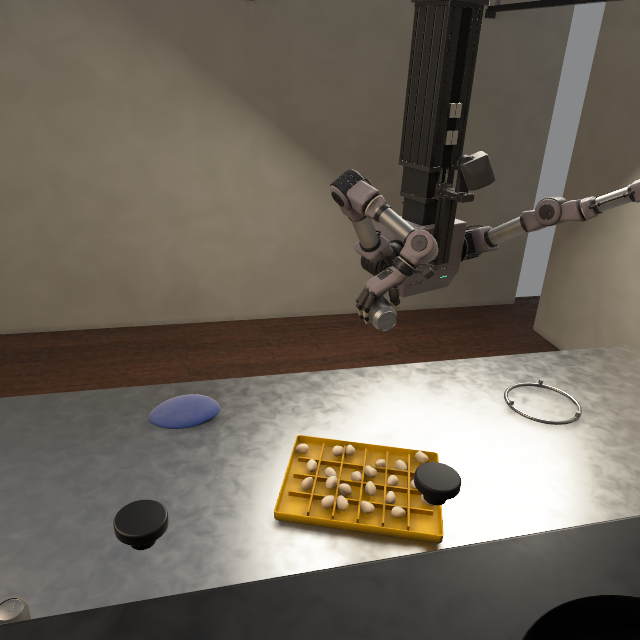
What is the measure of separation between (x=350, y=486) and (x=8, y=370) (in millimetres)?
3130

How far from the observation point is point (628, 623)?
739 mm

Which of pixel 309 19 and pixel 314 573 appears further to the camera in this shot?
pixel 309 19

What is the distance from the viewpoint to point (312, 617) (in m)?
0.76

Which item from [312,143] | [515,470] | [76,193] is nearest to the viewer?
[515,470]

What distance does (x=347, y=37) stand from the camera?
4209mm

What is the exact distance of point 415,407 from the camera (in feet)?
7.38

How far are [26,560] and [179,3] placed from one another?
3.60 meters

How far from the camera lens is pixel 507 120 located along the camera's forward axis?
15.684 feet

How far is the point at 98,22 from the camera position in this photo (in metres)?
3.79

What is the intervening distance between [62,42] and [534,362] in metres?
3.51

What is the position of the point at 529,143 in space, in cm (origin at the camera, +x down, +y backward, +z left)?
(-148.8, -491.5, -176.6)

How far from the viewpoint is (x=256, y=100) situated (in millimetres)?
4233

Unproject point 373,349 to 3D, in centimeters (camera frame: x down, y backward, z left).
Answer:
(23.1, -455.6, -41.8)

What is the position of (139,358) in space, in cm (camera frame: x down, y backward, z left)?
(28.0, -424.2, 131.4)

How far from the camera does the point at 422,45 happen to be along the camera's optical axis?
1.83m

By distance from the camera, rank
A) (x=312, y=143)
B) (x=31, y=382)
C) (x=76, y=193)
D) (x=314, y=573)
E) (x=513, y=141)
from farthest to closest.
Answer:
(x=513, y=141), (x=312, y=143), (x=76, y=193), (x=31, y=382), (x=314, y=573)

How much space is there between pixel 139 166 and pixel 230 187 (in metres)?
0.67

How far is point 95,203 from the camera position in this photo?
13.950 feet

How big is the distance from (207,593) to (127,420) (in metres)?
1.41

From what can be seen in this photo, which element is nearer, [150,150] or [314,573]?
[314,573]

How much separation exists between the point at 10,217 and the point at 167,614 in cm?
410.1

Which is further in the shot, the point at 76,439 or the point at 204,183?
the point at 204,183
